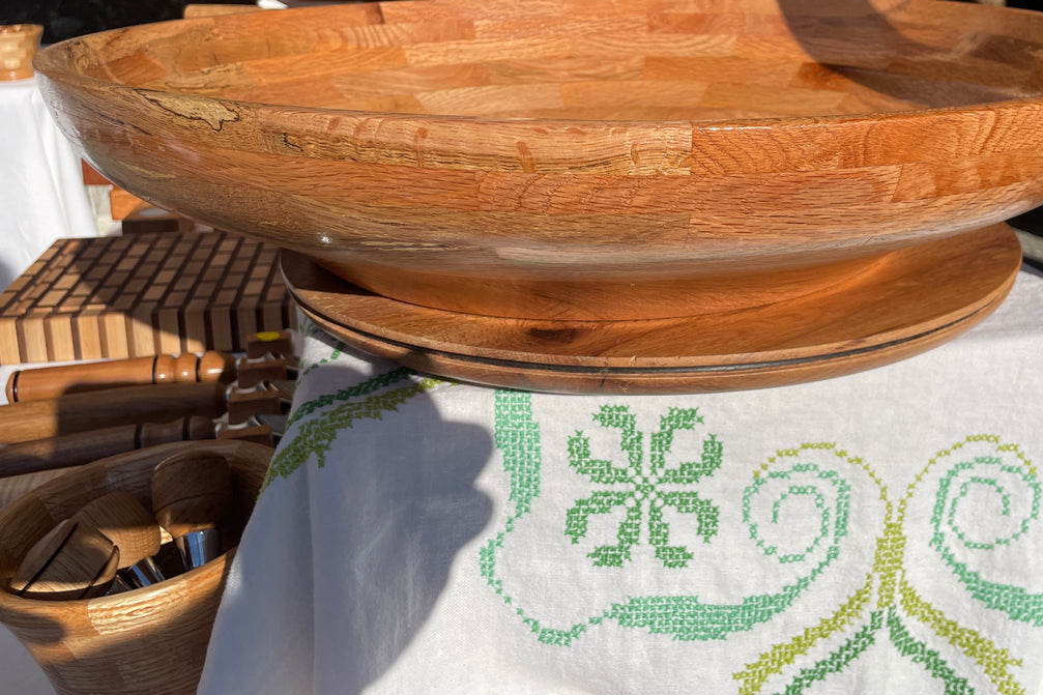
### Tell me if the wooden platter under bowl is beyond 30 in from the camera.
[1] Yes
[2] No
[2] No

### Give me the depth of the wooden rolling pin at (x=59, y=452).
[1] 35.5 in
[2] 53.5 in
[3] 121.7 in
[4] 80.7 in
[1] 35.5 in

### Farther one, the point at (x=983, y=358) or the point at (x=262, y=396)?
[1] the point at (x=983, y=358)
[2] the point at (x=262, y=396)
[2] the point at (x=262, y=396)

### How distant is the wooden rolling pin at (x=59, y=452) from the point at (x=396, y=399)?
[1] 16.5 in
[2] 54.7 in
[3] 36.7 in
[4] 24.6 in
[1] 16.5 in

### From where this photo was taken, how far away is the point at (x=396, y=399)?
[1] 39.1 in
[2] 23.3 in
[2] 23.3 in

